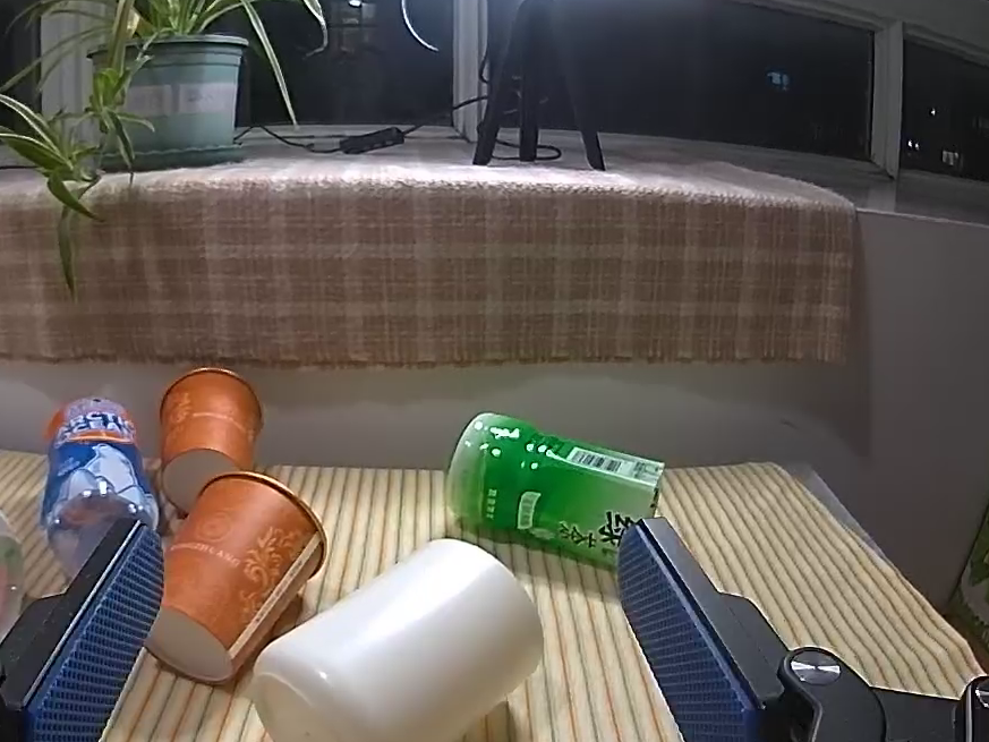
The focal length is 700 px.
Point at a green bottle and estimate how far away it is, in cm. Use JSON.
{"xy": [553, 488], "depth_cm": 36.2}
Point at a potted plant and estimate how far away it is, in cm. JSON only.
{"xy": [168, 97], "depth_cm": 55.5}
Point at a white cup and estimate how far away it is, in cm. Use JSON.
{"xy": [400, 666], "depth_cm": 21.5}
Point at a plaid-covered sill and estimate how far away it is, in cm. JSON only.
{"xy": [315, 256], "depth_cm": 46.8}
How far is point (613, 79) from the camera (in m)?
1.162
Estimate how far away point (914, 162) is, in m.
1.145
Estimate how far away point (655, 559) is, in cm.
10.0
